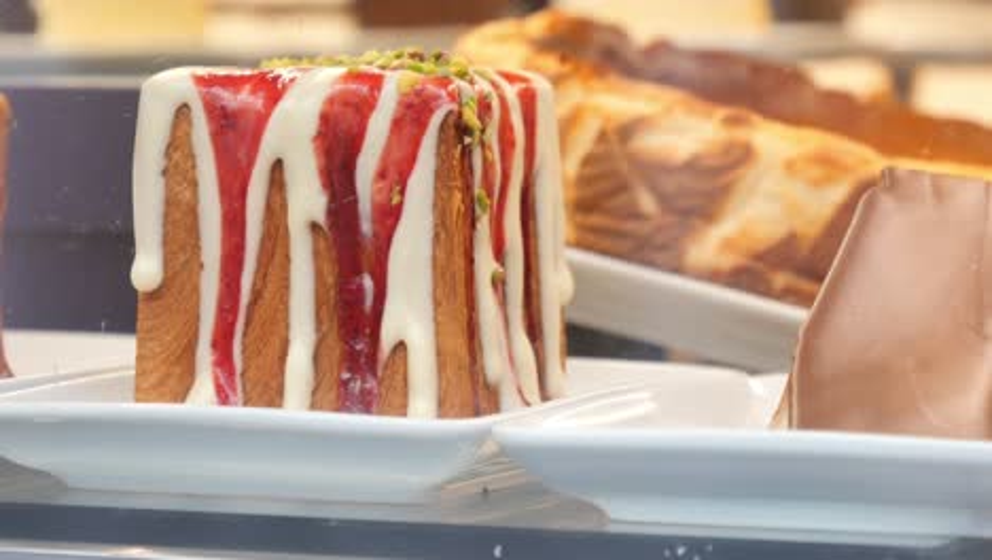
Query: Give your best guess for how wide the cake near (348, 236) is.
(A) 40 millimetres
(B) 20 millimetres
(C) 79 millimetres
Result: C
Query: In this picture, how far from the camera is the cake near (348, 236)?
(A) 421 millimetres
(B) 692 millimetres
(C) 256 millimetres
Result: B
